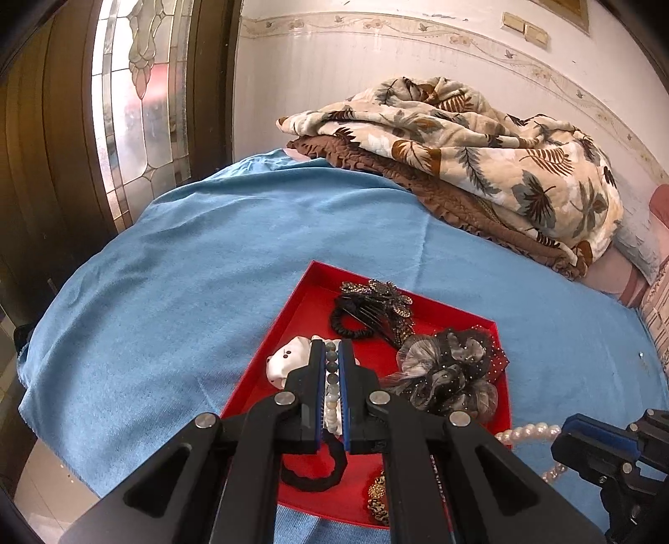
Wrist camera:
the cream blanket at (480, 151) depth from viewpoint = 46 cm
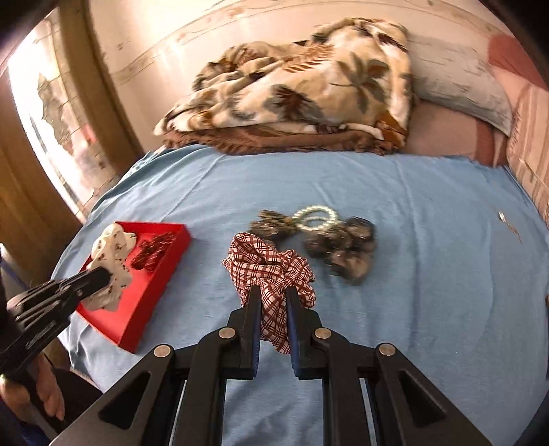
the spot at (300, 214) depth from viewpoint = 35 cm
